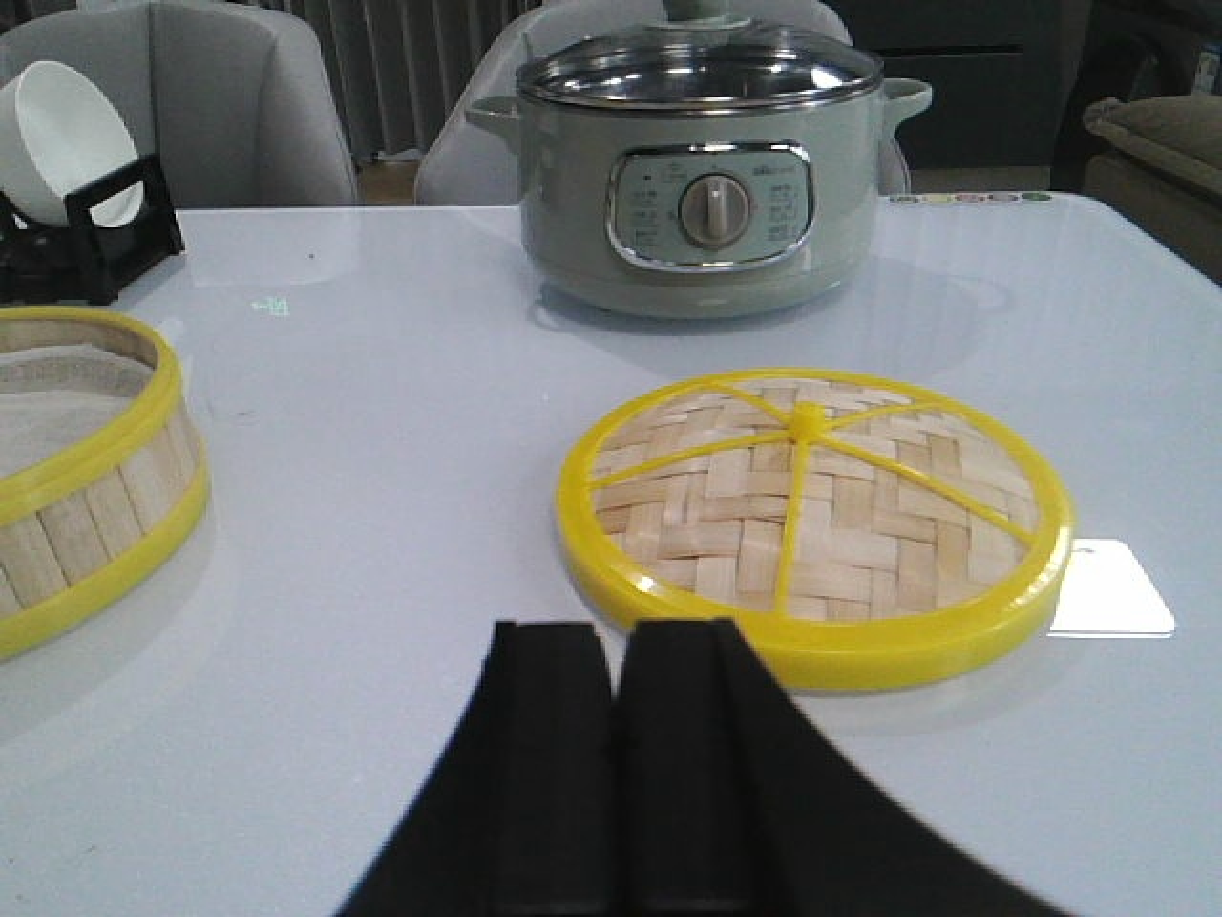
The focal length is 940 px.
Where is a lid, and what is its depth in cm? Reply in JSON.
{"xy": [871, 526], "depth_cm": 36.7}
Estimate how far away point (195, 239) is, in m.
0.794
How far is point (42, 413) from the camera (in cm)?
47.0
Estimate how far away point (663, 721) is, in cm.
9.5
